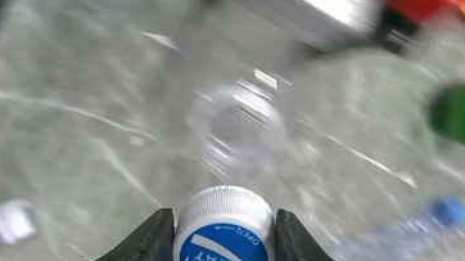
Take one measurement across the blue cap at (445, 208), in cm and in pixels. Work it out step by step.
True span ≈ 3.8 cm
Opposite edges: (436, 199), (462, 224)
Span in the image = sqrt((462 - 436)^2 + (224 - 199)^2) = 36 px
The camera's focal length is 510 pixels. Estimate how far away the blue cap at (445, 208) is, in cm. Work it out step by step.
Distance = focal length * true span / span in the image = 510 * 3.8 / 36 = 53.8 cm
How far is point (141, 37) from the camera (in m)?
0.418
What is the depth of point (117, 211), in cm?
44.3
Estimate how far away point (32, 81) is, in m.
0.396
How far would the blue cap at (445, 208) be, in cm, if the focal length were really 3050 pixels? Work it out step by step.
Distance = focal length * true span / span in the image = 3050 * 3.8 / 36 = 321.9 cm
